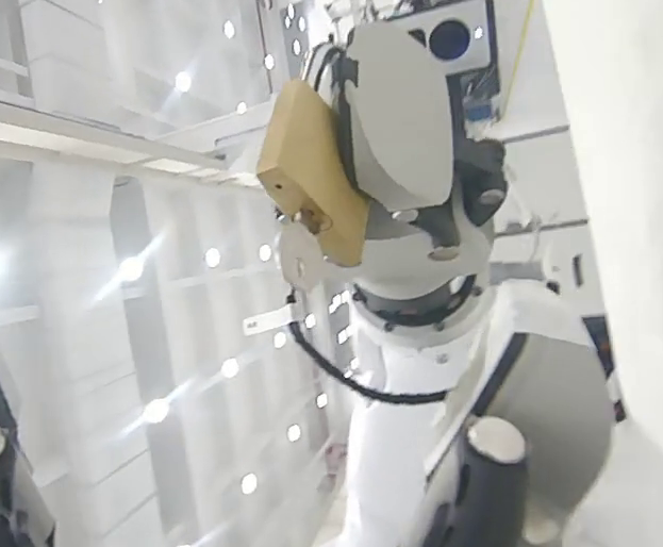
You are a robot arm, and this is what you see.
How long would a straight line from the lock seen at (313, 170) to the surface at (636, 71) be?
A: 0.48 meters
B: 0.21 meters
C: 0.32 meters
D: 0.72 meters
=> C
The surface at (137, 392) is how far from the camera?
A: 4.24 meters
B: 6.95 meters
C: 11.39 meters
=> A
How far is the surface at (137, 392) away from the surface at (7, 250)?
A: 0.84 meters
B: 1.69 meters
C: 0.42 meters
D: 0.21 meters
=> B
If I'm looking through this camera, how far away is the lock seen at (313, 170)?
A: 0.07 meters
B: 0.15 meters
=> B
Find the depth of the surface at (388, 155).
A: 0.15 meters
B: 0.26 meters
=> A
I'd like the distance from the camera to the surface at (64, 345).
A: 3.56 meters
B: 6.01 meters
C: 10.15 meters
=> A
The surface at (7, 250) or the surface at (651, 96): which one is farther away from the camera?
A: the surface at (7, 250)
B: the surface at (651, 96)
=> A
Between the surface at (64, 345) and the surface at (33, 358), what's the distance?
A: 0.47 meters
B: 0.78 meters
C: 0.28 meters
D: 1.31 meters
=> C
